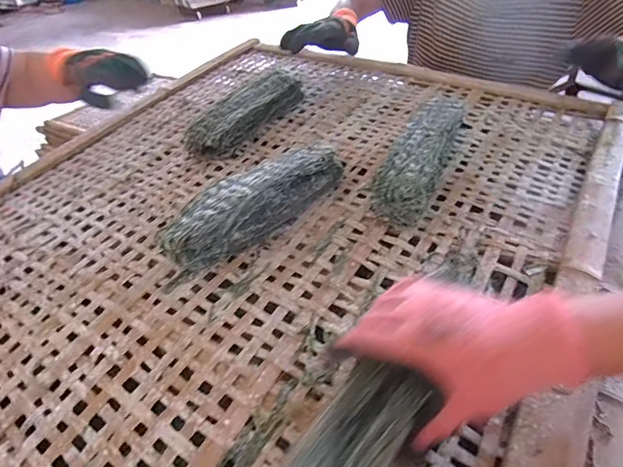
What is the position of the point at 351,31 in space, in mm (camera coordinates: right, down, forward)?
(67, -343, 702)

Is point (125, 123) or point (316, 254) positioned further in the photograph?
point (125, 123)

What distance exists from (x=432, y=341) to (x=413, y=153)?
0.288m

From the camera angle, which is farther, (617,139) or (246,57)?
(246,57)

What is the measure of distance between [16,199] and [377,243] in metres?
0.516

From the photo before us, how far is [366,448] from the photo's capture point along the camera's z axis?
0.229 m

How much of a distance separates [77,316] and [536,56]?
0.906 metres

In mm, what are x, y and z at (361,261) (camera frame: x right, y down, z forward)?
(53, 30, 437)

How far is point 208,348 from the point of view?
1.224 ft

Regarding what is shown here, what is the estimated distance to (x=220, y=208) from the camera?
426 millimetres

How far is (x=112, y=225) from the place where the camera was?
510mm

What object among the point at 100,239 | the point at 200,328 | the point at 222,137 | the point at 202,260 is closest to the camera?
the point at 200,328

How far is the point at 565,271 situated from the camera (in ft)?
1.345

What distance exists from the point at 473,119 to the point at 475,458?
0.508m

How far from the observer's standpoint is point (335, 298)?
1.327 ft

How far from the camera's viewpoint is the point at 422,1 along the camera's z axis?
34.23 inches

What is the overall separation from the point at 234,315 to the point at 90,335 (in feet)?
0.452

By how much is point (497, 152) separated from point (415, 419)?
44.4cm

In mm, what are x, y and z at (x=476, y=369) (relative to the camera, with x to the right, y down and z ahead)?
(98, 81, 247)

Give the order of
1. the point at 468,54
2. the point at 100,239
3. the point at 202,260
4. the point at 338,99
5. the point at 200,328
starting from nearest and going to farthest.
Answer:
the point at 200,328 < the point at 202,260 < the point at 100,239 < the point at 338,99 < the point at 468,54

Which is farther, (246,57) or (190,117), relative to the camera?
(246,57)

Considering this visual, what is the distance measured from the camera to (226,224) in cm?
42.1

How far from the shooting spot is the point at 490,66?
0.865 m
